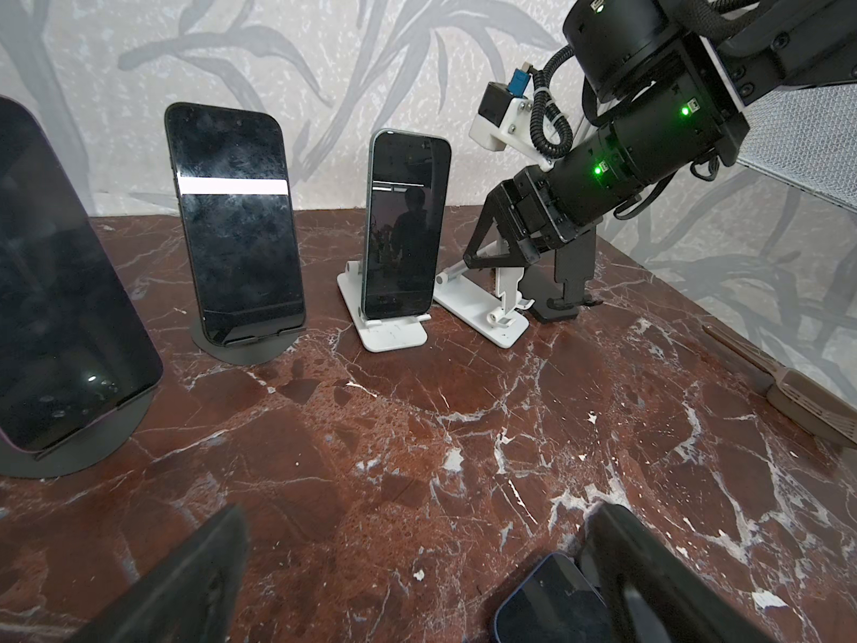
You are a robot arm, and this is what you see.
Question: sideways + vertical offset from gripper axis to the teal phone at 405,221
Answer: 1 cm to the left; 2 cm up.

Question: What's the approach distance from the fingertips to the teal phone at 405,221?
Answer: ~24 cm.

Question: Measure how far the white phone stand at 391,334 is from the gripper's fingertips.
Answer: ~25 cm.

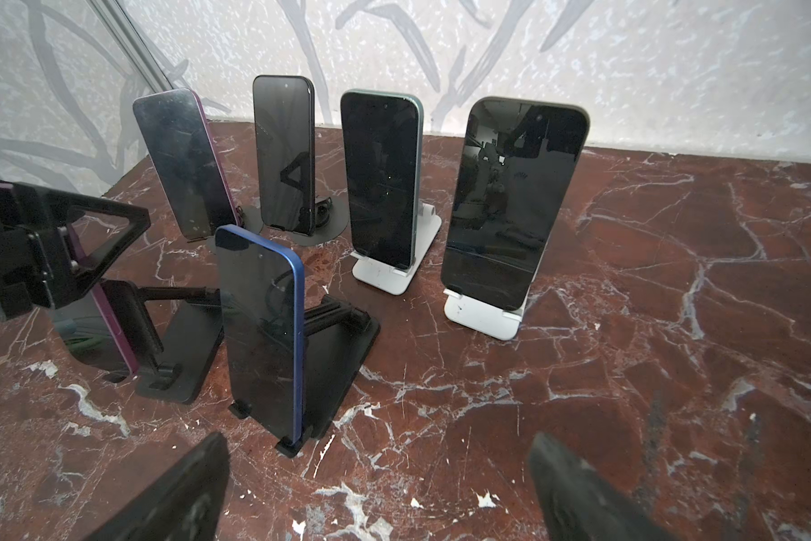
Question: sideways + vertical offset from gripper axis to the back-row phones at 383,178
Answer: 0 cm to the right; 4 cm up.

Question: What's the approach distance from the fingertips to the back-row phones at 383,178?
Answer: ~21 cm.

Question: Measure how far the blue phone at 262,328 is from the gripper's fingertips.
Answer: ~13 cm.

